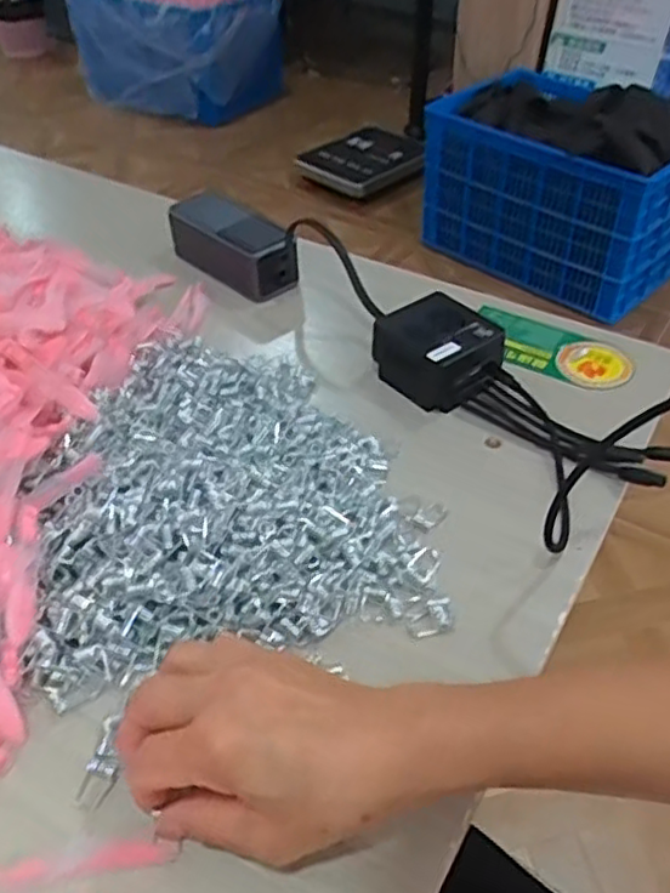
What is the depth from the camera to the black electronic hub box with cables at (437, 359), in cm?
60.0
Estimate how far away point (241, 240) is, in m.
0.678
